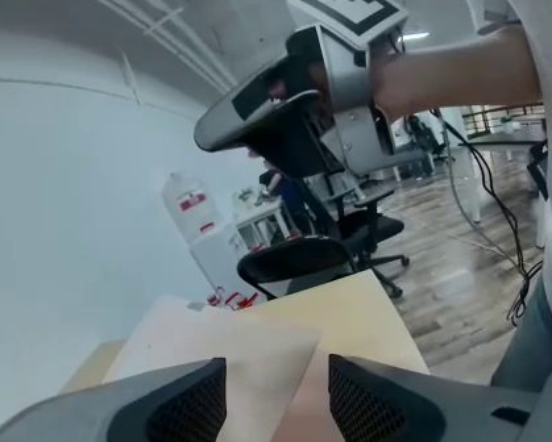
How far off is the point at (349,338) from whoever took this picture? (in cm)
Estimated at 25.1 cm.
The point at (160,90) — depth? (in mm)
That's 1837 mm.
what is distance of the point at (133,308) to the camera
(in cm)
The camera is 78.6 cm from the point at (133,308).
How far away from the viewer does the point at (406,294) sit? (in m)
About 1.165 m.
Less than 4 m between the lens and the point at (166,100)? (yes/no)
Yes
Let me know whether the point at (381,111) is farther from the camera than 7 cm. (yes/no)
Yes
